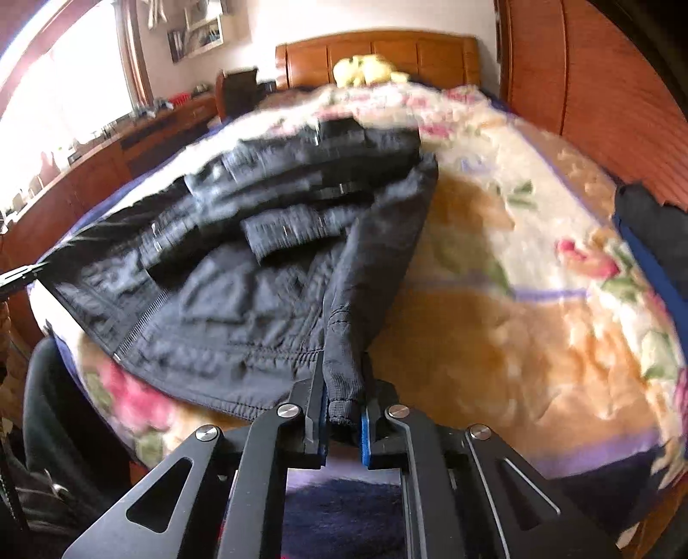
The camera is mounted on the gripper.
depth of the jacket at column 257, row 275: 0.25 m
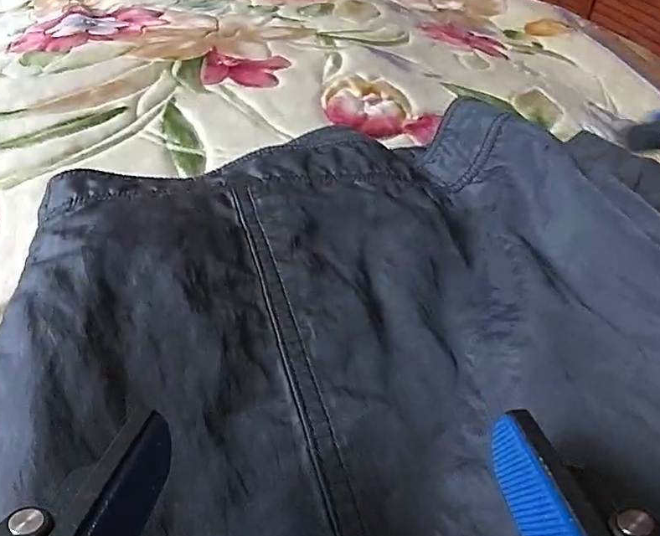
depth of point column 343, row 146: 0.31 m
